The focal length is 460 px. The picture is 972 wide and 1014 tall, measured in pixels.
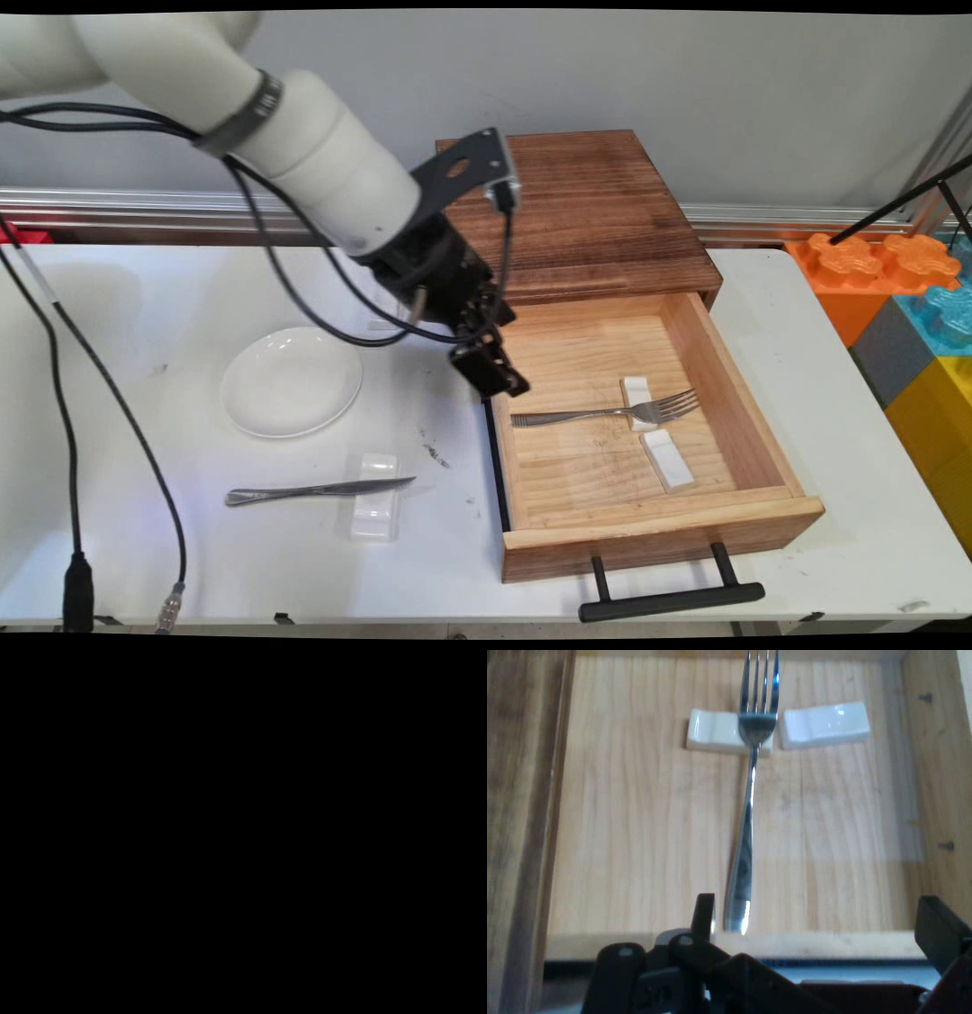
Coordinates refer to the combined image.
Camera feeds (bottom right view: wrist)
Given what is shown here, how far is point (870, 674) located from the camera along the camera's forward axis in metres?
0.442

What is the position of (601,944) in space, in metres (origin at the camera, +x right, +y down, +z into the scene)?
(-0.075, 0.066, 0.270)

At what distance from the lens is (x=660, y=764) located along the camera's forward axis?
40.8cm

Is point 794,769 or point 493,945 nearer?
point 493,945

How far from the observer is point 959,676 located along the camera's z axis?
34.3 centimetres

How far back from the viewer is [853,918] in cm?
37.6

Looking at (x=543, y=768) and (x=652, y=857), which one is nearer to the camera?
(x=543, y=768)

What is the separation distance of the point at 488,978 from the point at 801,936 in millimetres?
178

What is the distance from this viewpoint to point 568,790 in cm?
39.8

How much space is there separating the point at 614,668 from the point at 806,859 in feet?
0.825

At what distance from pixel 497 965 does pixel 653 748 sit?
223 mm

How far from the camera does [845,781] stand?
41.0cm

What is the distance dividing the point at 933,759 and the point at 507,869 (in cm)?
32.9

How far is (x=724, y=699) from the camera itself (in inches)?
16.87

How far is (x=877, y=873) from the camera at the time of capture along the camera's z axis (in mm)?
387

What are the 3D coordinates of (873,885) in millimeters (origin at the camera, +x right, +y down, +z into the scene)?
(120, 45, 385)
